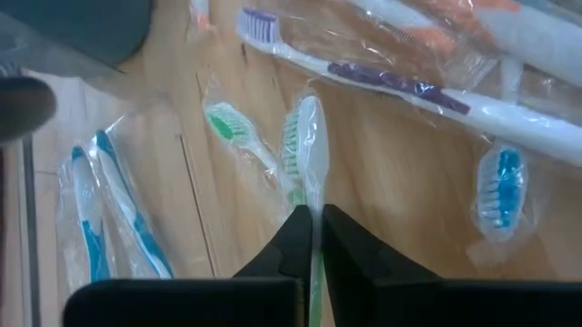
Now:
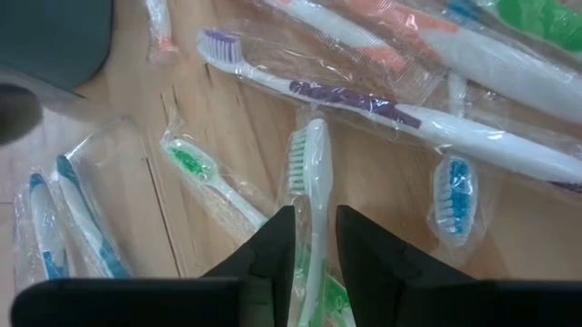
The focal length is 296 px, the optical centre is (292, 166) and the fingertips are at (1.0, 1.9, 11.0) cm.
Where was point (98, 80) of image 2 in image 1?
[137, 58]
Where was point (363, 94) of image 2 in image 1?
[406, 78]
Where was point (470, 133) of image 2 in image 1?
[524, 122]
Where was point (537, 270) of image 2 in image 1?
out of view
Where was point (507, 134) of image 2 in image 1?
[567, 124]
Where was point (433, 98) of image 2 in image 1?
[484, 84]
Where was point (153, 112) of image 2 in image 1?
[188, 90]
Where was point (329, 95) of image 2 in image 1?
[370, 78]
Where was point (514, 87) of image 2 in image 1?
[579, 74]
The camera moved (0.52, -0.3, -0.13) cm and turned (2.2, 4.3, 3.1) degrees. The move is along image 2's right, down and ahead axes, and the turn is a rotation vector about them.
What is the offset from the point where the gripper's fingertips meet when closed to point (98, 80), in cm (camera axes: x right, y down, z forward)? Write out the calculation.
Same point in image 1: (137, 58)
Lens distortion: small
With the camera's turn undone = (137, 58) rotated by (-2.2, -4.3, -3.1) degrees = (104, 76)
Parallax in x = 104 - 98 = 6 px, too small to triangulate
Depth by eye ≈ 20.8 cm
Right of the camera ≈ -13.8 cm
Down from the camera ≈ -6.1 cm
Offset = (right, down, depth) - fingertips = (-13.8, -6.1, 20.8) - (1.0, 1.9, 11.0) = (-14.8, -8.0, 9.8) cm
Would closing now pinch that exact spot? no
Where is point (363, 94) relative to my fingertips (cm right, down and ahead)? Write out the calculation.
Same point in image 1: (406, 78)
Lens distortion: small
With the camera's turn undone = (406, 78) rotated by (-2.2, -4.3, -3.1) degrees = (376, 87)
Parallax in x = 376 - 363 = 13 px
Pixels from centre = 376 - 292 = 84 px
Depth = (focal length * move right - pixels from centre * move ahead) / parallax = (296 * 0.52 - 84 * (-0.13)) / 13 = (153.92 - (-10.92)) / 13 = 164.84 / 13 = 12.7 cm
Right of the camera = (x - centre x) * depth / focal length = (363 - 292) * 12.7 / 296 = 3.0 cm
Down from the camera = (y - centre y) * depth / focal length = (94 - 166) * 12.7 / 296 = -3.1 cm
Offset = (right, down, depth) - fingertips = (3.0, -3.1, 12.7) - (1.0, 1.9, 11.0) = (2.0, -5.0, 1.7) cm
Would closing now pinch that exact spot? no
